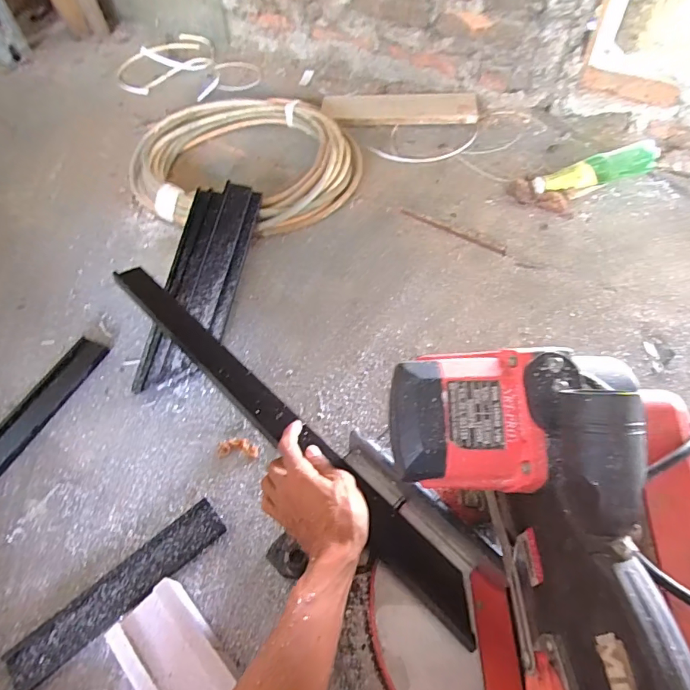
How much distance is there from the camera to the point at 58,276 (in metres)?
0.76

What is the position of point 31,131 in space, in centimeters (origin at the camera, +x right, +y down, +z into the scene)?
(-66.8, -45.4, 96.8)

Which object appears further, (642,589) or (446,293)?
(446,293)

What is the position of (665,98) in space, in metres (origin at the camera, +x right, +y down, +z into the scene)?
(0.633, -0.487, 0.899)

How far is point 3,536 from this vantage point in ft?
1.82

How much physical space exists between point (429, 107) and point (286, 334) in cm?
66.5

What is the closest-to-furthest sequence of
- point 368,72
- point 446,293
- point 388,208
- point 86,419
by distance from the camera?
point 86,419
point 446,293
point 388,208
point 368,72

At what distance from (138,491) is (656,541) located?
0.55 meters

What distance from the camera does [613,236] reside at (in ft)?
2.61

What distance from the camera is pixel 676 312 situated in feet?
2.29

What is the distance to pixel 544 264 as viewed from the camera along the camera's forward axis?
2.503ft

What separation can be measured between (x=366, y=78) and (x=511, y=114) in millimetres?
358

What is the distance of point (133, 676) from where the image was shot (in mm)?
435

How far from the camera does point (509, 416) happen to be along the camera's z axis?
0.33 meters

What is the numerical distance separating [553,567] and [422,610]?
0.17 m

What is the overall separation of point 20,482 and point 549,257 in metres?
0.85

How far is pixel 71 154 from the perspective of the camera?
0.95m

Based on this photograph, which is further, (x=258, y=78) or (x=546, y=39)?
(x=258, y=78)

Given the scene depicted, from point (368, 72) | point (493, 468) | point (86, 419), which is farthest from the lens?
point (368, 72)

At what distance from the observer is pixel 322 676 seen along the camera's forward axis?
1.114 ft

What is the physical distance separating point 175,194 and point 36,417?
436 mm

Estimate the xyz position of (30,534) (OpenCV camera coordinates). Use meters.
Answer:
(-0.385, 0.232, 0.556)

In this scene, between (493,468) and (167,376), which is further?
(167,376)
